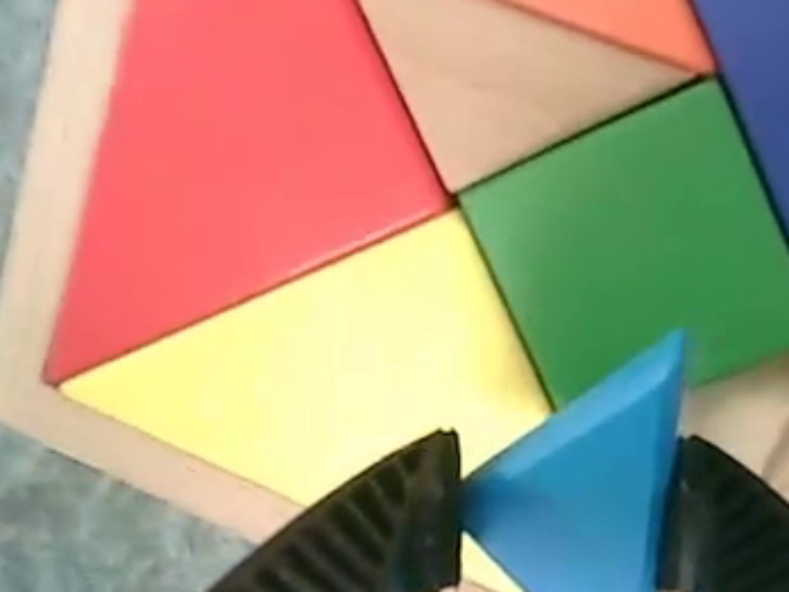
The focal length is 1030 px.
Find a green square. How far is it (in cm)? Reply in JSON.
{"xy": [647, 230], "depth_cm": 13.4}
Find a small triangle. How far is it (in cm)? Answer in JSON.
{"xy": [590, 525], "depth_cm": 11.7}
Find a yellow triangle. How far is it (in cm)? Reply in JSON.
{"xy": [343, 388], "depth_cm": 15.6}
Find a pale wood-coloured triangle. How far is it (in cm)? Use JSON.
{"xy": [488, 82], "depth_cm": 13.7}
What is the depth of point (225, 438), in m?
0.16
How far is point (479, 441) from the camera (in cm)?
15.1
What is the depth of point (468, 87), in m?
0.14
